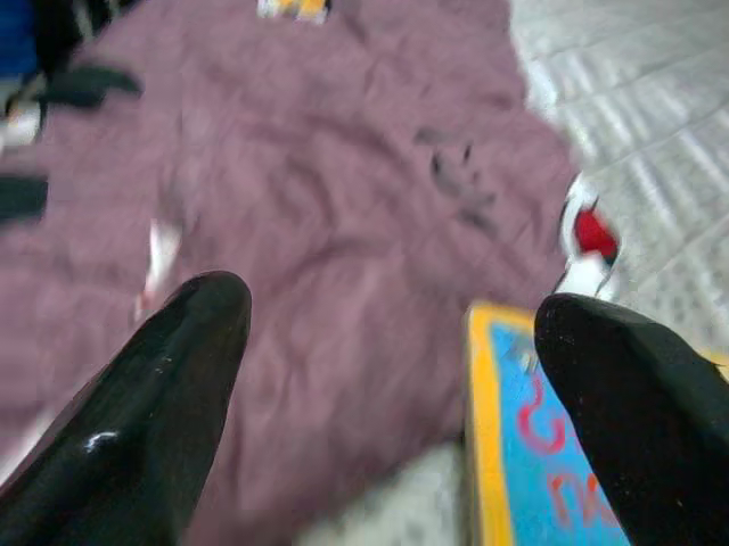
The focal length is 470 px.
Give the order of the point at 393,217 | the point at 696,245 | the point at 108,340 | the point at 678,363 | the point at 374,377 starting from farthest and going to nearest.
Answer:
1. the point at 696,245
2. the point at 393,217
3. the point at 108,340
4. the point at 374,377
5. the point at 678,363

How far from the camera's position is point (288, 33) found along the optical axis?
0.45 m

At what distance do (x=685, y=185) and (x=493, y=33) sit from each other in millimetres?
288

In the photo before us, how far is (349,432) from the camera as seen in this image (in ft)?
0.48

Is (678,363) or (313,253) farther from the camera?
(313,253)

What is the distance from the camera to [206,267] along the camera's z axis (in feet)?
0.66

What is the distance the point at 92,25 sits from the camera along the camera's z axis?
885 millimetres

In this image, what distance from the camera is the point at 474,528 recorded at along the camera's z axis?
169 mm

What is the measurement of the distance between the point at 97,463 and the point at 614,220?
365 millimetres

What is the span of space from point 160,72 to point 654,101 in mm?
505

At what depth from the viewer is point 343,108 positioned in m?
0.32

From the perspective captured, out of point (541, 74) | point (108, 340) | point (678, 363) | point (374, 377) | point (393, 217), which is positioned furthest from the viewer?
point (541, 74)

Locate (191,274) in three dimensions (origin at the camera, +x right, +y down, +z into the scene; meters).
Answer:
(-0.076, 0.001, 0.201)

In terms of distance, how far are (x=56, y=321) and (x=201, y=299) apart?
0.471ft

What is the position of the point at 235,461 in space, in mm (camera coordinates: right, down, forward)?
(-37, 53, 130)

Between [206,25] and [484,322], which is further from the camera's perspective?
[206,25]

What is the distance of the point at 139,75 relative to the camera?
36.4cm

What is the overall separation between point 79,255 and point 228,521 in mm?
149

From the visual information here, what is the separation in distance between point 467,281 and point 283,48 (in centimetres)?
31.5

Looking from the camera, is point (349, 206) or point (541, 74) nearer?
point (349, 206)

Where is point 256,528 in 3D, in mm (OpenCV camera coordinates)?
(-31, 72, 129)

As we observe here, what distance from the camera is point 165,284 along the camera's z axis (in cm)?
19.9

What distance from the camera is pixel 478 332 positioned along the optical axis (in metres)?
0.22
